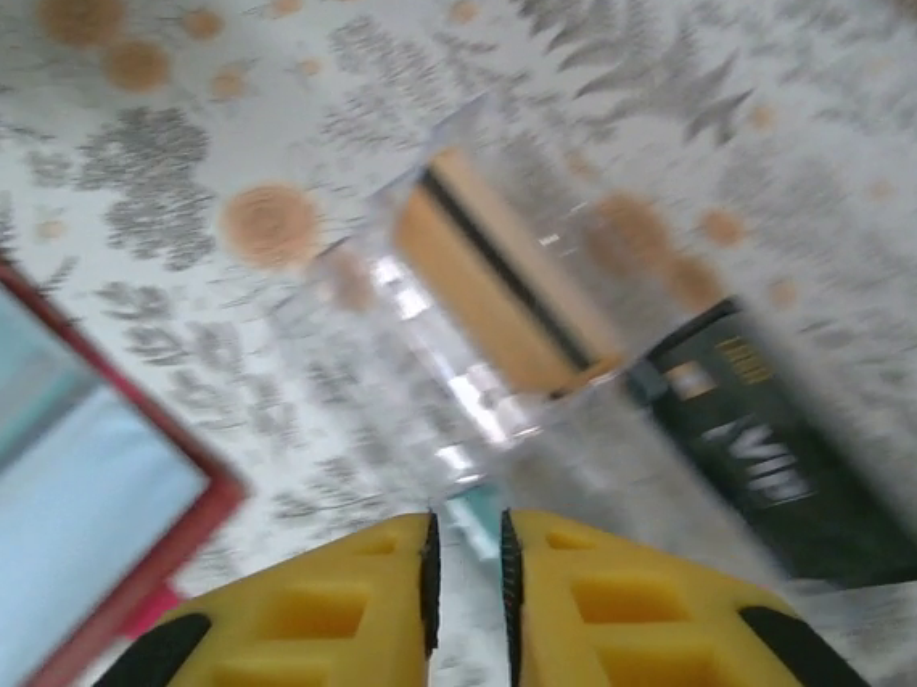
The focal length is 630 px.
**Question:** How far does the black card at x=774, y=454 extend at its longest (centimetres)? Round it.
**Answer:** approximately 9 centimetres

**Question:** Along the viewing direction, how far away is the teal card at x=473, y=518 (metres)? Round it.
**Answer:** approximately 0.23 metres

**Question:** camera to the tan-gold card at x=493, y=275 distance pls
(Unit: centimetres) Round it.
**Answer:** approximately 21 centimetres

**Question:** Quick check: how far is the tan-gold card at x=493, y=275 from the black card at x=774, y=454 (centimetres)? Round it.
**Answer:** approximately 10 centimetres

